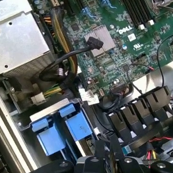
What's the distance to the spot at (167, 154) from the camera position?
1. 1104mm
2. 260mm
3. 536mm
2
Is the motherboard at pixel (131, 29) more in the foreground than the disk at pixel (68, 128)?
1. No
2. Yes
1
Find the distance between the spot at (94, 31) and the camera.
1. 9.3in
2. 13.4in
2
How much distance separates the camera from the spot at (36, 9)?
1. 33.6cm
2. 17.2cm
1
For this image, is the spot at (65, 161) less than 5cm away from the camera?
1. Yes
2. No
2
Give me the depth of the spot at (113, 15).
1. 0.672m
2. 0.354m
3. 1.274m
2
